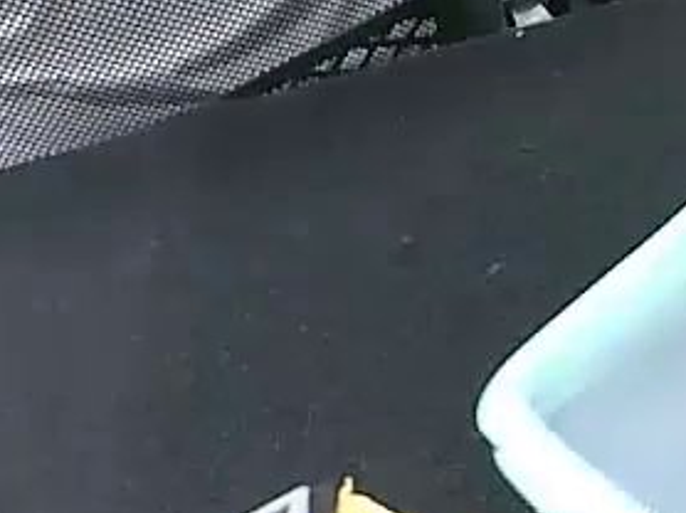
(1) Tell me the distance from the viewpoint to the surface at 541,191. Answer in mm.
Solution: 354
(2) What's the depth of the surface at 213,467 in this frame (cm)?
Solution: 29.6
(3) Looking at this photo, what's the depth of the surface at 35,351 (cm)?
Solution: 36.0
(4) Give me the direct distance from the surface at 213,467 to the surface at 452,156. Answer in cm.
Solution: 14.5
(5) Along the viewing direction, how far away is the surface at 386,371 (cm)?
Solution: 30.7
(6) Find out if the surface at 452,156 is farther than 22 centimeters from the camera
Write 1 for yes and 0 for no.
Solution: 1
